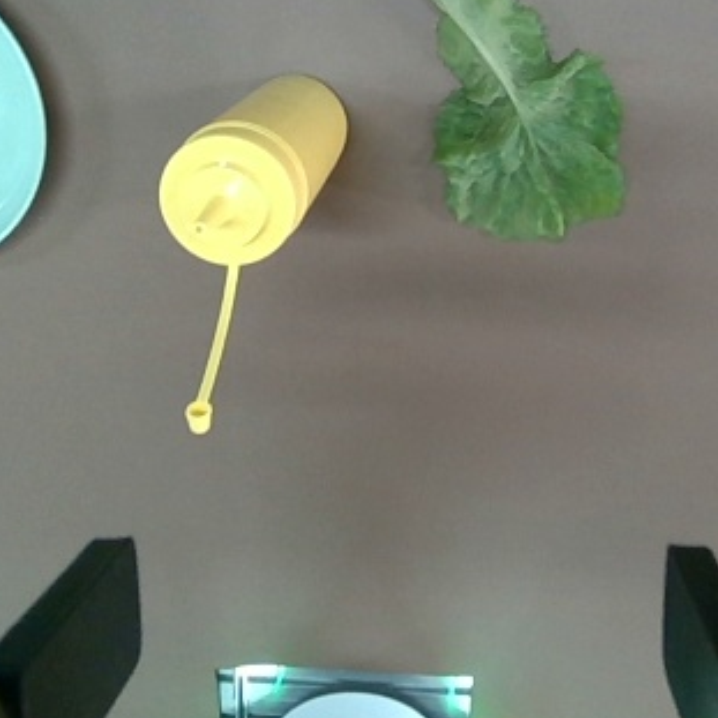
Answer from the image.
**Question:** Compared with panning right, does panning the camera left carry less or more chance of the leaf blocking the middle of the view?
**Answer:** less

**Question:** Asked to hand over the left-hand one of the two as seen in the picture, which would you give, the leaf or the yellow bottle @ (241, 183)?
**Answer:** the yellow bottle

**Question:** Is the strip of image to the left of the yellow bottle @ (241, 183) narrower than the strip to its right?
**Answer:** yes

